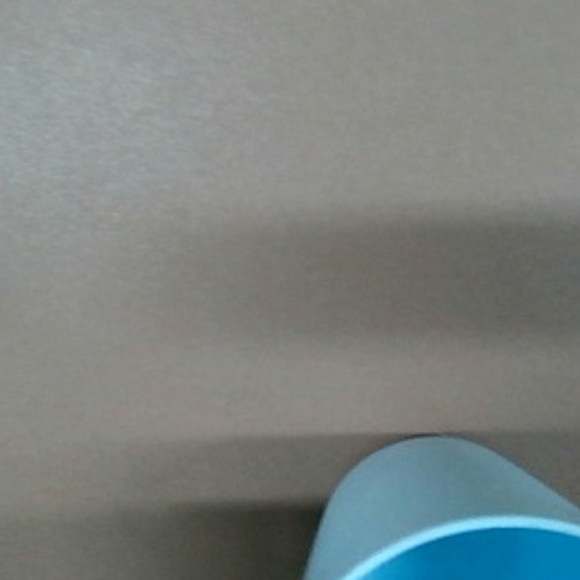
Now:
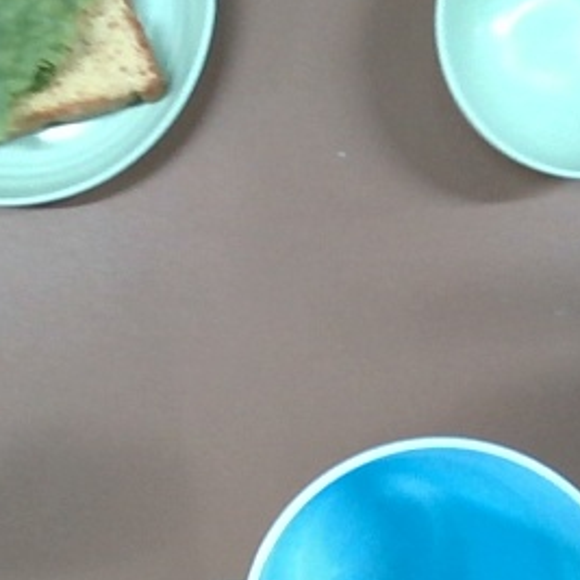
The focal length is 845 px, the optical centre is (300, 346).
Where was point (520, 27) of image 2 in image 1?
out of view
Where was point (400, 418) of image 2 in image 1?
out of view
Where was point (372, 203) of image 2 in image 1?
out of view
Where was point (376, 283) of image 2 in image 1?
out of view
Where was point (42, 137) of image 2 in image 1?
out of view
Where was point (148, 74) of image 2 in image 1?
out of view
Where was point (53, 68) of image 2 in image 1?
out of view
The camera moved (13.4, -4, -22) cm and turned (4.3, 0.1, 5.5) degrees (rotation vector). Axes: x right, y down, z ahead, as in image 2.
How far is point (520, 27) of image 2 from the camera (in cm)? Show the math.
Match in image 1: out of view, so can't triangulate
Estimated depth ~ 40.2 cm
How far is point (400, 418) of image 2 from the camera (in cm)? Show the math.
Match in image 1: out of view, so can't triangulate
Estimated depth ~ 43.1 cm
